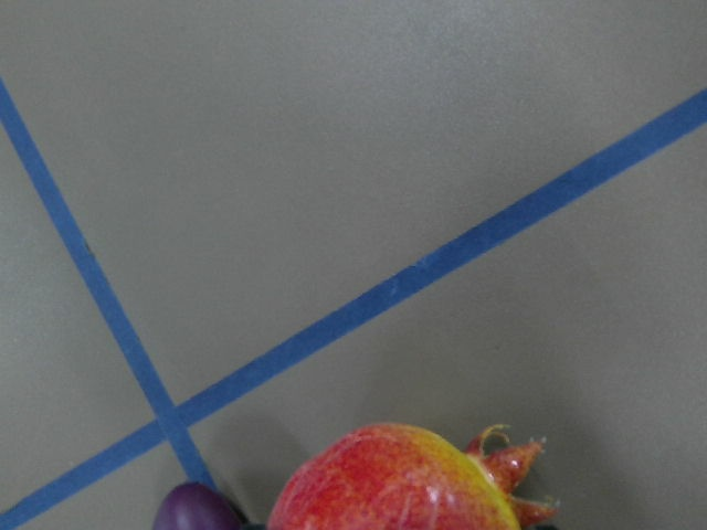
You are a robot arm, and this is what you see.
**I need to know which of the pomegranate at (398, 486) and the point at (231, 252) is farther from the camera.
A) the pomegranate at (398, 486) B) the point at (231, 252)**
B

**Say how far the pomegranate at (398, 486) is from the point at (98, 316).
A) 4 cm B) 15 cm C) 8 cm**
B

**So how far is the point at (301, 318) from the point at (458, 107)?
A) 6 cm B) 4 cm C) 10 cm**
C

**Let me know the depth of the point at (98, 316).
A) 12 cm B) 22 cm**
B

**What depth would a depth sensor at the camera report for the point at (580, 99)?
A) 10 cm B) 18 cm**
B

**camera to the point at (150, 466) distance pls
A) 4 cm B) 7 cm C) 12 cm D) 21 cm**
D

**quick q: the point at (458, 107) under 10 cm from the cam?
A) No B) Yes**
A

